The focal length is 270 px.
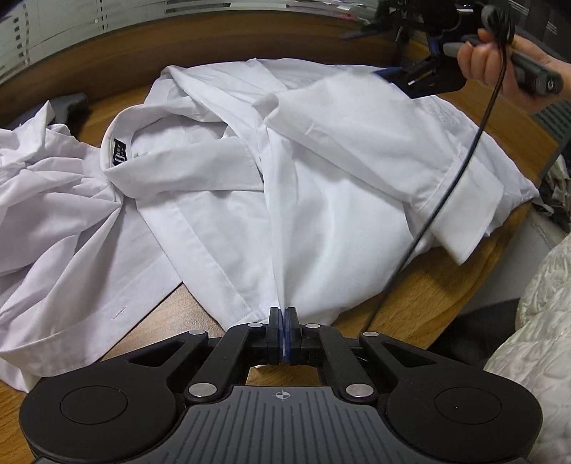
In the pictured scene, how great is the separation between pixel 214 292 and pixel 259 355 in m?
0.089

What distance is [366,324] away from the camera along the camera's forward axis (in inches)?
7.18

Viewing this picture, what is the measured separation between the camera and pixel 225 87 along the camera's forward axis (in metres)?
0.334

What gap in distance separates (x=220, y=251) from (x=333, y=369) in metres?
0.143

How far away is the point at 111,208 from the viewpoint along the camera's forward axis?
0.655ft

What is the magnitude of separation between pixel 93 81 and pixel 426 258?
0.569 m

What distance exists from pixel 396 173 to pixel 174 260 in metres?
0.185

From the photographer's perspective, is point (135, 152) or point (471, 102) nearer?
point (135, 152)

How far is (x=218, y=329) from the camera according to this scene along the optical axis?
168 mm

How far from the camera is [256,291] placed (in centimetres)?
17.8

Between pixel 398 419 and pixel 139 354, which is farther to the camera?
pixel 139 354

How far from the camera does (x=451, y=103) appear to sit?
0.552 meters

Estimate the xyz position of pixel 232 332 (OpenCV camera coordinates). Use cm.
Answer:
(-1.9, 3.3, 9.2)

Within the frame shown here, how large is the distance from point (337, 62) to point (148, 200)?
23.99 inches

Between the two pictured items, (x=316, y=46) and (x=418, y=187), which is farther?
(x=316, y=46)

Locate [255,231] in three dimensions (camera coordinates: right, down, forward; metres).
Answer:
(-0.023, -0.008, 0.209)

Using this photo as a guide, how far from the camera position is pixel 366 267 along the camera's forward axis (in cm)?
17.9

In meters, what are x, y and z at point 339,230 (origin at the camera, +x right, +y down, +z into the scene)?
(0.038, -0.008, 0.181)

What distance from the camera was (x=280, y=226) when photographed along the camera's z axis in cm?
17.2

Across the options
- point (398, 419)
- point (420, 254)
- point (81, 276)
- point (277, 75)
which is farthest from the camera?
point (277, 75)

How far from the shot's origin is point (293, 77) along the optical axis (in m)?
0.435

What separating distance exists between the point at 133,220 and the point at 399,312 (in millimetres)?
239

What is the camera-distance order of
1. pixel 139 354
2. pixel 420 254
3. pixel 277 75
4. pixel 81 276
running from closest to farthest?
pixel 139 354 < pixel 81 276 < pixel 420 254 < pixel 277 75
